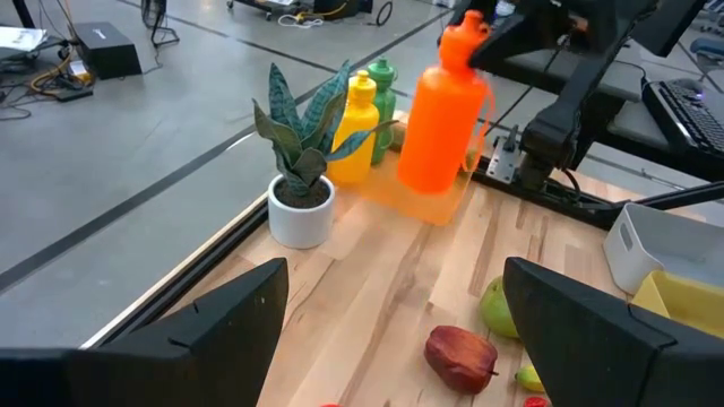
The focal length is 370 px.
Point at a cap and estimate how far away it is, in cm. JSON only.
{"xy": [363, 86], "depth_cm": 56.2}
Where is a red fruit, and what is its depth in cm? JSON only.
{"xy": [460, 355], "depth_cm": 38.7}
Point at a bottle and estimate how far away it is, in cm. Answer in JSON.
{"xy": [450, 94], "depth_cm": 35.6}
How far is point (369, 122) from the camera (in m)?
0.59
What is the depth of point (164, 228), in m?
1.63
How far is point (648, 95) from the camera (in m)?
1.00
